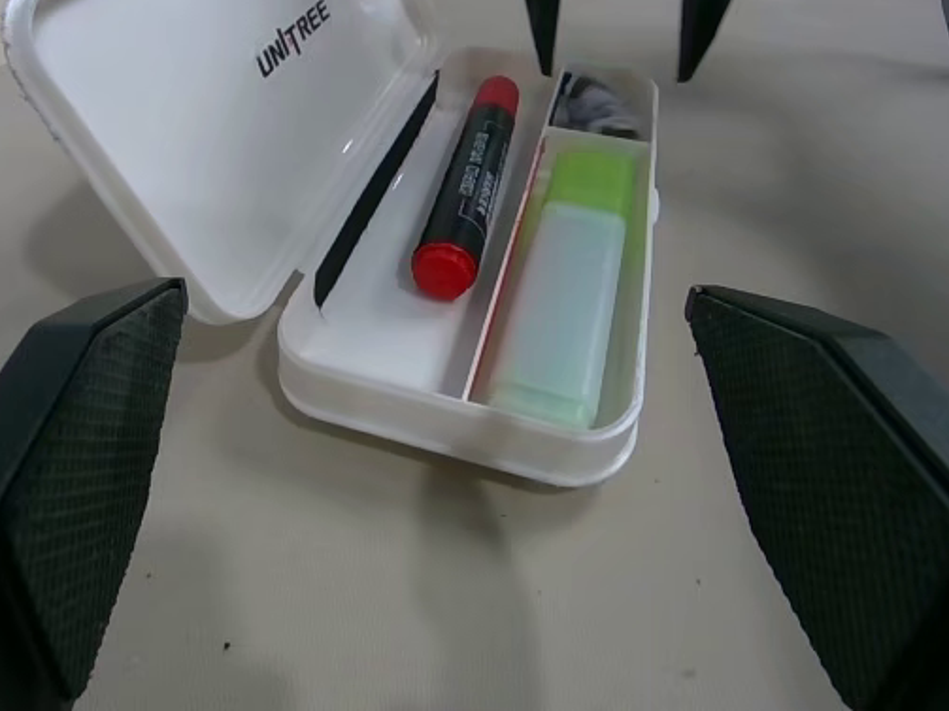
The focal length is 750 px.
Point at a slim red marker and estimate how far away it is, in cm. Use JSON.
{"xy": [463, 185], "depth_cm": 22.9}
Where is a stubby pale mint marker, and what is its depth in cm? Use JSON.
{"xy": [565, 278], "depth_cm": 20.3}
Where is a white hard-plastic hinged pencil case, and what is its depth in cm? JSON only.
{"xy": [238, 87], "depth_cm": 20.1}
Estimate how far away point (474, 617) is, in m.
0.15
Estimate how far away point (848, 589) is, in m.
0.07
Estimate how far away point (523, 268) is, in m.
0.21
